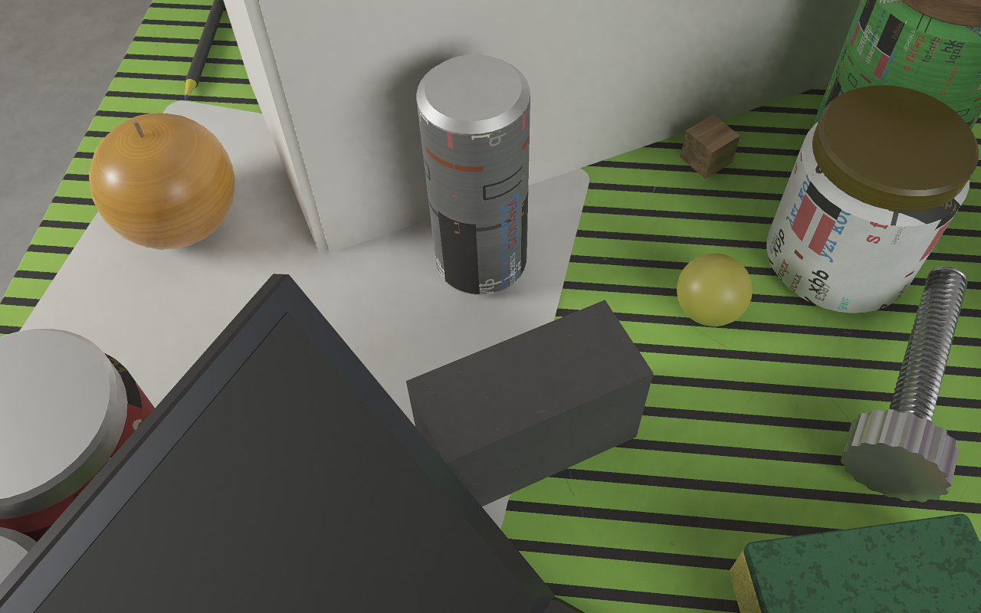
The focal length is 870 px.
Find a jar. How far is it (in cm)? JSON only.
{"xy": [871, 197], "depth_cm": 41.5}
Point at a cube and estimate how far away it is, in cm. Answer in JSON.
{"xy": [709, 146], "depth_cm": 53.1}
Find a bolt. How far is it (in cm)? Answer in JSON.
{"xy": [903, 434], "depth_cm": 39.5}
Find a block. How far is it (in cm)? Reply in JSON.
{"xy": [533, 402], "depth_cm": 38.7}
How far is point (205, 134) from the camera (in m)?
0.494
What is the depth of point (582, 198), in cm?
54.0
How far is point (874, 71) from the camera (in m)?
0.470
